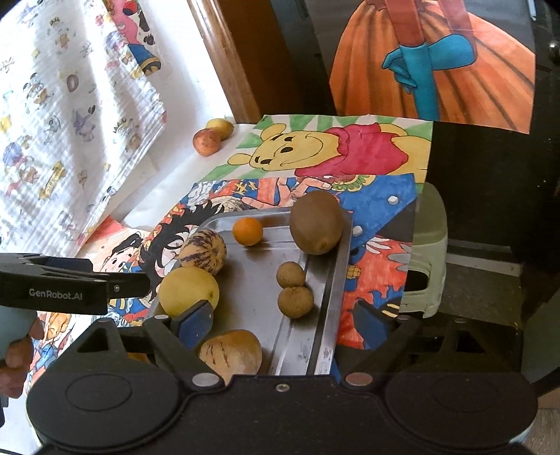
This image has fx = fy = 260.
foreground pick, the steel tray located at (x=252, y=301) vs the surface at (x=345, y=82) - the steel tray located at (x=252, y=301)
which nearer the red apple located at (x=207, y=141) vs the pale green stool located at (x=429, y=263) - the red apple
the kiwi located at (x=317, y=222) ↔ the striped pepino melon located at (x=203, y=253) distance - 4.7 inches
